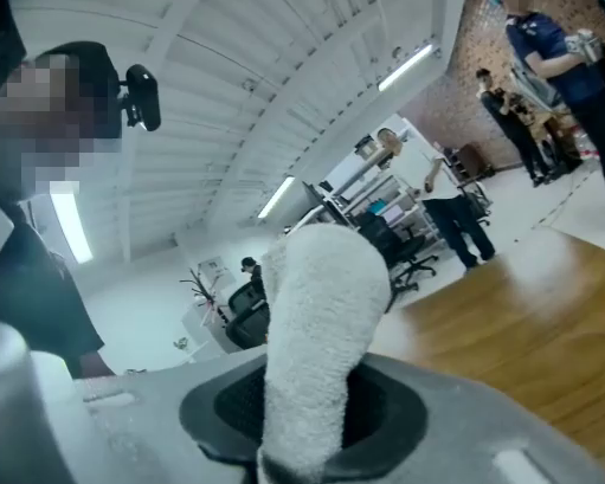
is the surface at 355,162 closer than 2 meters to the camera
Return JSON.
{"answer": false}
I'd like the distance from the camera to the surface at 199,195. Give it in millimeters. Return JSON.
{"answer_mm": 2616}
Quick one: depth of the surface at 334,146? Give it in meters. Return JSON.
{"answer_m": 3.580}
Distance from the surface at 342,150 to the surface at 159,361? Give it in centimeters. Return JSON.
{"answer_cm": 480.0}
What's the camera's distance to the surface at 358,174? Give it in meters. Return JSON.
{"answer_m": 3.143}
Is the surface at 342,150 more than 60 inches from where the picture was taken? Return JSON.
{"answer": true}
